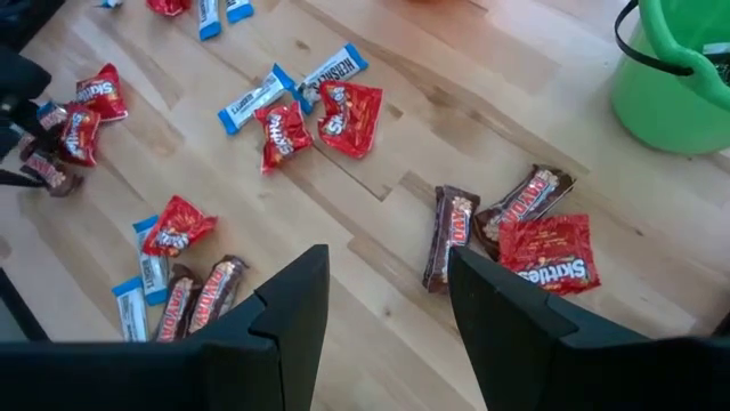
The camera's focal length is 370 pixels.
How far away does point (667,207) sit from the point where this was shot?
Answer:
320 millimeters.
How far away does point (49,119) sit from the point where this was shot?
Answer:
477 millimeters.
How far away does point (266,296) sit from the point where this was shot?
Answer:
73 millimeters.
